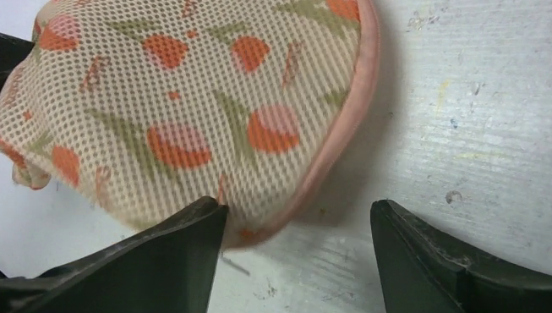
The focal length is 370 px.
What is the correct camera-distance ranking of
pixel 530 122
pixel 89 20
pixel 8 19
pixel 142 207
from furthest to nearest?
pixel 8 19, pixel 89 20, pixel 142 207, pixel 530 122

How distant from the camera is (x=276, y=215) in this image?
0.497ft

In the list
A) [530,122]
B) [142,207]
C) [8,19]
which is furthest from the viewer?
[8,19]

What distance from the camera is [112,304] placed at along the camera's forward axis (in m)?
0.066

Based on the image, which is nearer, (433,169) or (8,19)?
(433,169)

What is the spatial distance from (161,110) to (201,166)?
3.2 centimetres

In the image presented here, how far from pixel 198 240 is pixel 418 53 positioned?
125 millimetres

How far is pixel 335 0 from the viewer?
164 mm

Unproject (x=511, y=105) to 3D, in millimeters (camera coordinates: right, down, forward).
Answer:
(94, -20, 138)

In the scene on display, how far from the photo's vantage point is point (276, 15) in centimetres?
17.1

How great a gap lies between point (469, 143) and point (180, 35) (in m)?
0.139

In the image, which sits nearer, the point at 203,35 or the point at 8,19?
the point at 203,35

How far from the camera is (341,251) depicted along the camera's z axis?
175 millimetres

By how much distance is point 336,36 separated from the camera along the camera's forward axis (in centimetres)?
15.8

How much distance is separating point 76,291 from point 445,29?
16.4cm

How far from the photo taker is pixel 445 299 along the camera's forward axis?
0.072 metres

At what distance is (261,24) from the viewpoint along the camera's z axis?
0.171m

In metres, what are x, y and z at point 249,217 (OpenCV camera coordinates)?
(-0.010, 0.025, 0.151)

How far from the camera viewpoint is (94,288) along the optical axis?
0.205ft

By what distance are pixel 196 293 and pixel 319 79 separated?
95 mm

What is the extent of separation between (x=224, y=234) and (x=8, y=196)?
0.369 metres

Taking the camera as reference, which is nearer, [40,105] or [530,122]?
[530,122]

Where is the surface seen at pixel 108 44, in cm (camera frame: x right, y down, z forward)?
(-7.7, -5.2, 17.4)
